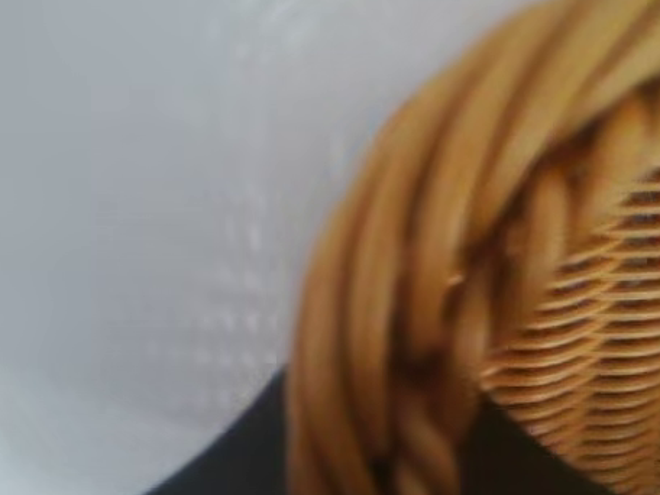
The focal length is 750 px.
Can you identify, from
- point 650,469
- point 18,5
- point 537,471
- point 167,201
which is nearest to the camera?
point 537,471

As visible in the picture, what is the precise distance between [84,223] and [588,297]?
11.1cm

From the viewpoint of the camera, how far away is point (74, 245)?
165 mm

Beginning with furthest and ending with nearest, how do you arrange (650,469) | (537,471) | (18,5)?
(650,469), (18,5), (537,471)

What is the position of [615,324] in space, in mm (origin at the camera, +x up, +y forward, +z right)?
(-18, 172, 67)

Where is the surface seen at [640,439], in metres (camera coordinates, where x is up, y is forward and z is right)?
(-0.049, 0.189, 0.079)

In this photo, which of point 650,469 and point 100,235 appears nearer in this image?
point 100,235

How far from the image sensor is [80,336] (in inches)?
6.90

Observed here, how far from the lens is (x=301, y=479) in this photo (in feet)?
0.248

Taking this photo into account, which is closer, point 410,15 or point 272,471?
point 272,471

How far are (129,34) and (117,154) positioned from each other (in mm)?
25

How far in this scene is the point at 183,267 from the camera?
0.172 metres

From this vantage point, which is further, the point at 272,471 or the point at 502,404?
the point at 502,404

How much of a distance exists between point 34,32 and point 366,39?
0.065m

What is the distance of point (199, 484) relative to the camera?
7.5 centimetres

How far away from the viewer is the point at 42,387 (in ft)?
0.588

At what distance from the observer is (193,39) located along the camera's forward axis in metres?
0.150

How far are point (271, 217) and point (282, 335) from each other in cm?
3.2

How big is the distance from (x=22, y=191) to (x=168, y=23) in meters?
0.046

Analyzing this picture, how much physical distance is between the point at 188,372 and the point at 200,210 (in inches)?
1.69

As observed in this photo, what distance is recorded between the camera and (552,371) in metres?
0.171

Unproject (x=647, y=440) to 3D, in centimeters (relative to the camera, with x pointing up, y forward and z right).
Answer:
(-5.0, 19.0, 8.2)

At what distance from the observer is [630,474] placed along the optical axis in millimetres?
194
